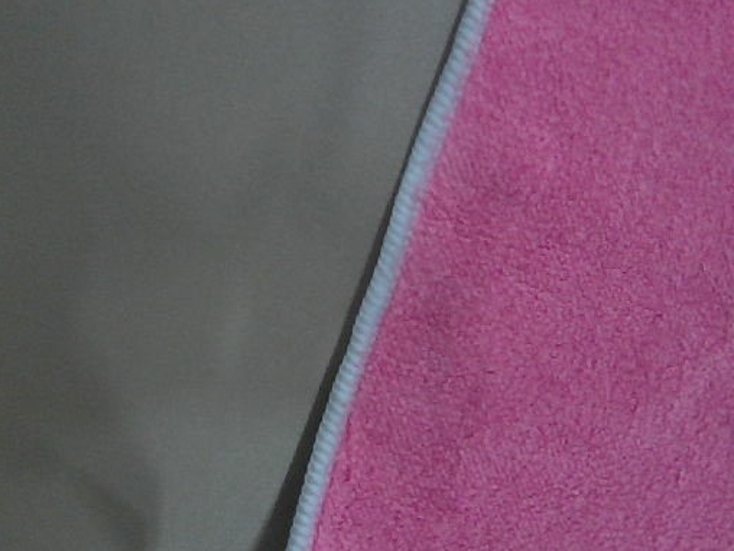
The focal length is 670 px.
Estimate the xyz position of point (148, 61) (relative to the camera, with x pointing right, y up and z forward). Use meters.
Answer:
(-0.058, 0.057, 0.177)

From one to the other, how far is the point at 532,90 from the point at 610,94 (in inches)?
1.13

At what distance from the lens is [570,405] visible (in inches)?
9.09

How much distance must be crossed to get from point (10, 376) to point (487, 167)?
0.498ft

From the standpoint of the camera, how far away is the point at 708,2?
0.230 meters

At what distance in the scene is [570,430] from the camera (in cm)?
23.2

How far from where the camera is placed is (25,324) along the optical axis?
175 mm

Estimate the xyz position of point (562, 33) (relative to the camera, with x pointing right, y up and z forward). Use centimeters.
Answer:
(6.3, 7.8, 21.8)

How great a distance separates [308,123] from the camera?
194mm

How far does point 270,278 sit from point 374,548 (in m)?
0.095

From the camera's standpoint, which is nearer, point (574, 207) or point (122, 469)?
point (122, 469)

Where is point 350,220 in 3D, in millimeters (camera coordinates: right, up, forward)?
(-5, 17, 202)

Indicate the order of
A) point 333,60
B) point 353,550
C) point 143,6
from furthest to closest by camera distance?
point 353,550 > point 333,60 > point 143,6

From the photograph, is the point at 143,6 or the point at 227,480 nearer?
the point at 143,6

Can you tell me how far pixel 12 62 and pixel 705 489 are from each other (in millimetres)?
270

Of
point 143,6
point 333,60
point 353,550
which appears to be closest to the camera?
point 143,6

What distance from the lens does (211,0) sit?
17.9 cm

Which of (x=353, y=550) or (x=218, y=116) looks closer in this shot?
(x=218, y=116)

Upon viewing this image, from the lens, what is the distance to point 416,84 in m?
0.205

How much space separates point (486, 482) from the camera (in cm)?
22.5

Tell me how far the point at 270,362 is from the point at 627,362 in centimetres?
12.5

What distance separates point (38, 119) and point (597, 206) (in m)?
0.172

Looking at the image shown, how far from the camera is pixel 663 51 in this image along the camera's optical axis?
22.9 cm
